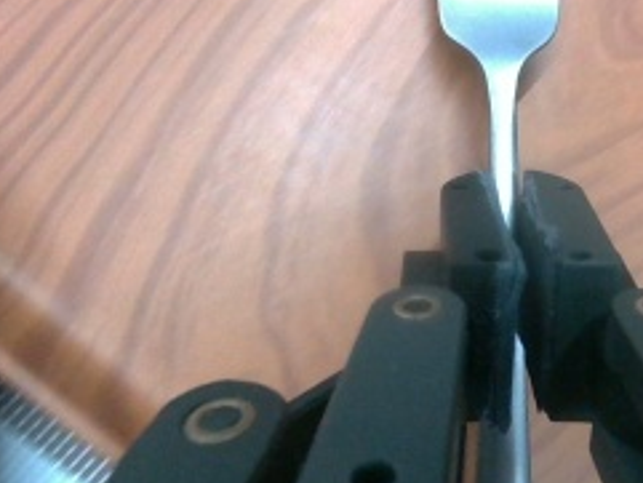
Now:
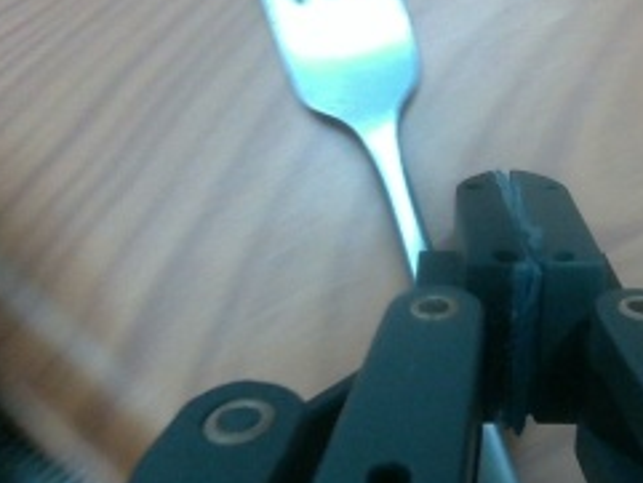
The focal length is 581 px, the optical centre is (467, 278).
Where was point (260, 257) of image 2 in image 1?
[198, 194]
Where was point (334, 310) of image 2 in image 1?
[272, 244]
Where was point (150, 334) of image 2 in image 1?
[91, 269]
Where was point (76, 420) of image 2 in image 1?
[17, 352]
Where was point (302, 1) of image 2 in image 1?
out of view
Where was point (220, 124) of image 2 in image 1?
[155, 66]
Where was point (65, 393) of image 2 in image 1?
[5, 327]
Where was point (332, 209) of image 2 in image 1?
[267, 148]
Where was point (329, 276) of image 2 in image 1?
[266, 212]
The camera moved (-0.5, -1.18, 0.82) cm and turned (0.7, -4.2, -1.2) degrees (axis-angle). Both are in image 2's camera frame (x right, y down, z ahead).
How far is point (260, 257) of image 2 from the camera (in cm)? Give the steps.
In image 1: (198, 194)
Lens distortion: small
With the camera's turn undone = (198, 194) rotated by (-0.7, 4.2, 1.2) degrees = (250, 199)
Disparity in y = 199 - 257 = -58 px
Pixels from centre = 199 - 278 = -79 px
Depth = (focal length * move down - pixels from centre * move ahead) / disparity = (581 * (-1.18) - (-79) * 0.82) / (-58) = (-685.58 - (-64.78)) / (-58) = -620.8 / (-58) = 10.7 cm
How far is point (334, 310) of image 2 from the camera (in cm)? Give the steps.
In image 1: (272, 244)
Lens distortion: small
With the camera's turn undone = (272, 244) rotated by (-0.7, 4.2, 1.2) degrees = (319, 248)
Disparity in y = 248 - 310 = -62 px
Pixels from centre = 248 - 278 = -30 px
Depth = (focal length * move down - pixels from centre * move ahead) / disparity = (581 * (-1.18) - (-30) * 0.82) / (-62) = (-685.58 - (-24.6)) / (-62) = -660.98 / (-62) = 10.7 cm
